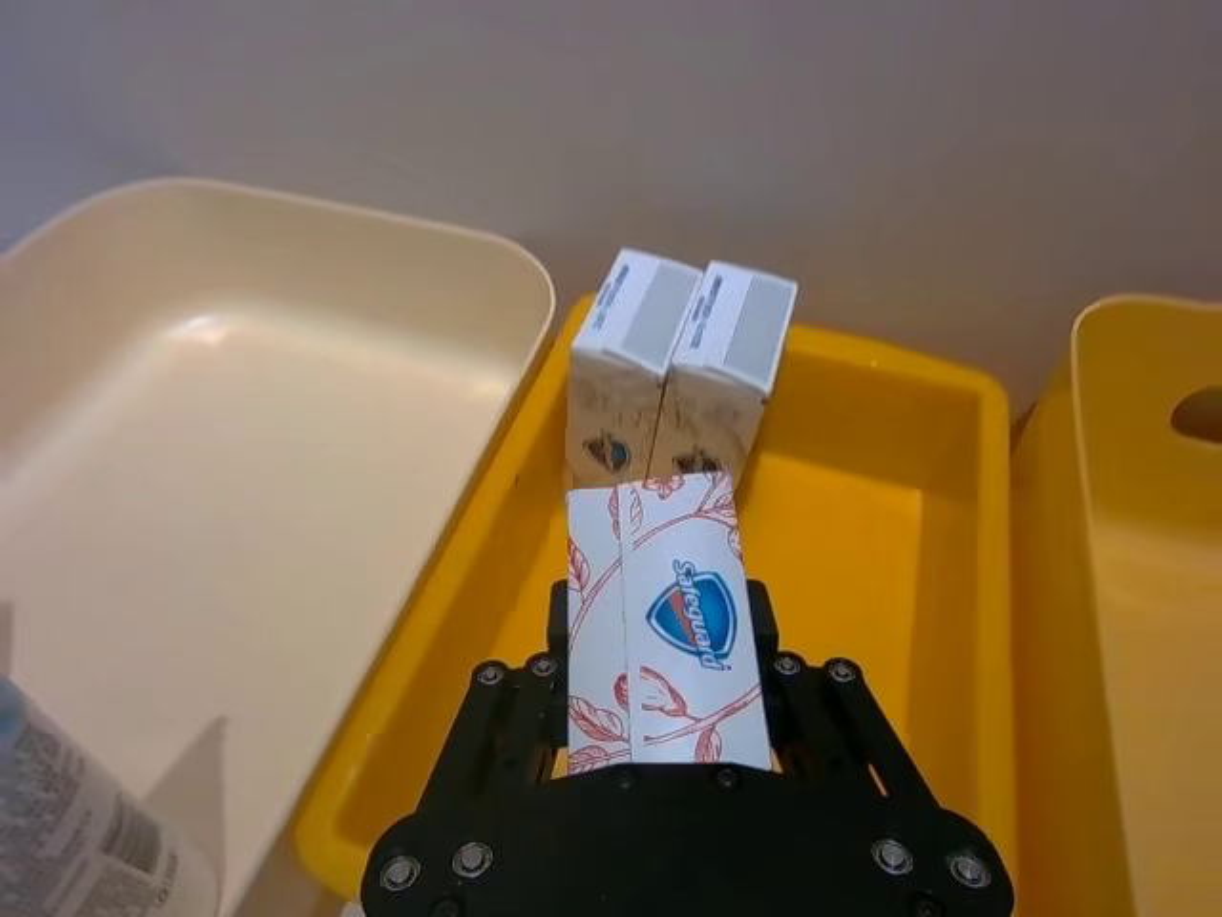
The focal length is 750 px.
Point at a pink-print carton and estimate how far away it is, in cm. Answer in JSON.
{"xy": [694, 667], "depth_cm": 13.8}
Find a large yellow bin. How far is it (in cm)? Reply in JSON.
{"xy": [1117, 459], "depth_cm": 30.8}
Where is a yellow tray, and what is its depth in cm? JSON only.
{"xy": [871, 491], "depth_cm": 34.8}
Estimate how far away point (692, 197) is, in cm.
30.0
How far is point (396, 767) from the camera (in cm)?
21.9
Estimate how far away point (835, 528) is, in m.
0.336
